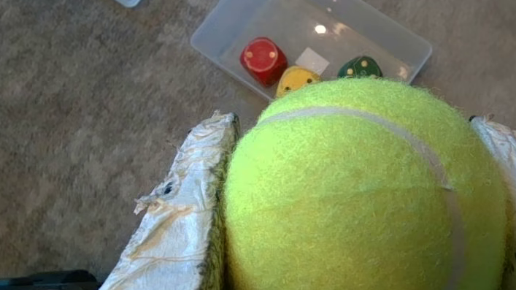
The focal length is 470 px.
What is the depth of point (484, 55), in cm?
66.4
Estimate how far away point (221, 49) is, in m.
0.682
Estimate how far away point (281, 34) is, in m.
0.681
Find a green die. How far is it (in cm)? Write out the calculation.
Pixel: (362, 63)
Edge pixels: (341, 66), (379, 66)
Apparent span = 379 - 341 = 38 px
True span: about 4.9 cm
Depth = focal length * true span / apparent span = 470 * 4.9 / 38 = 60.6 cm
